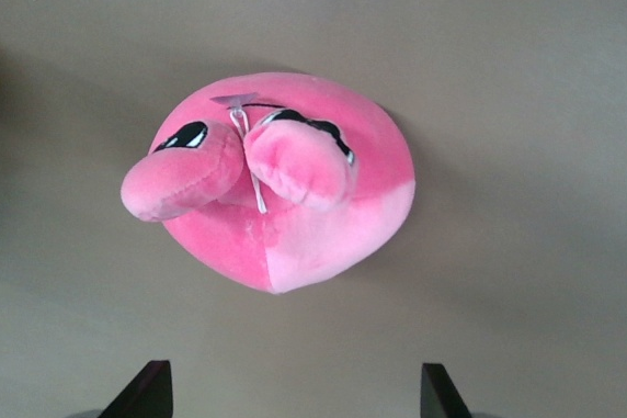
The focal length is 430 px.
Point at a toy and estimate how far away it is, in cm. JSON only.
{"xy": [278, 173], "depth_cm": 18.1}
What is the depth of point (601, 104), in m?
0.314
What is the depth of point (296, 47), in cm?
32.5
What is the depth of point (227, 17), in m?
0.323
